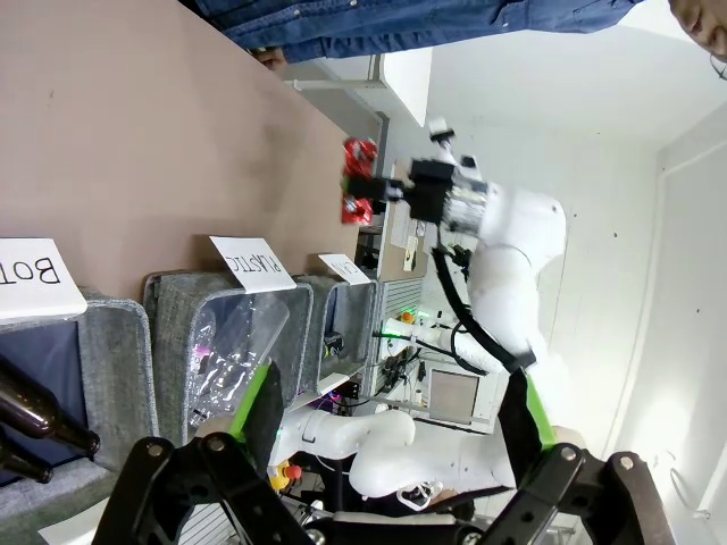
At what distance from the camera does the point at (449, 387) appear? In m, please. 2.74 meters
distance camera the point at (231, 317)
In m, please. 0.64 meters
What is the distance between the point at (120, 27) and the point at (231, 317), measured point to point? In m, please. 0.46 meters
Let me know the depth of the point at (583, 181). In m, please. 3.19 meters
Tell me whether the point at (392, 64) is closer to the camera than the point at (665, 232). Write 1 for yes and 0 for no. 1
Compute the depth of the point at (596, 157) in camera coordinates. In m, please. 3.13 meters
How far is the point at (392, 64) to the point at (449, 387)? In m, please. 2.17 meters
Depth reading at the point at (120, 27)? In m, please. 0.34 meters
